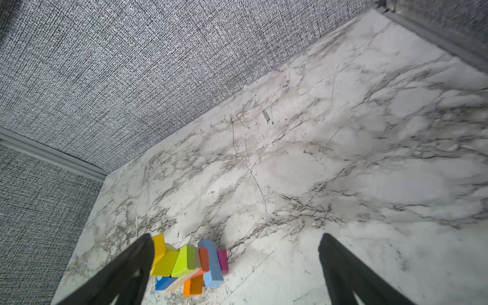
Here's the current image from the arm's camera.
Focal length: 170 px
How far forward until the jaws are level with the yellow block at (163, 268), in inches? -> About 2.8in along the axis.
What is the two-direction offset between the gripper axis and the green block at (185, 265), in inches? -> Move 2.6in to the left and 5.6in down.
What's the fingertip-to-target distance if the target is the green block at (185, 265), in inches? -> I'd put it at 6.8in.
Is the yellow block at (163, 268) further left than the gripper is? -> yes
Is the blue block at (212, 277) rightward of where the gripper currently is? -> no
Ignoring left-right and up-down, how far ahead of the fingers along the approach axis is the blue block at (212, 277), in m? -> Approximately 0.078m.
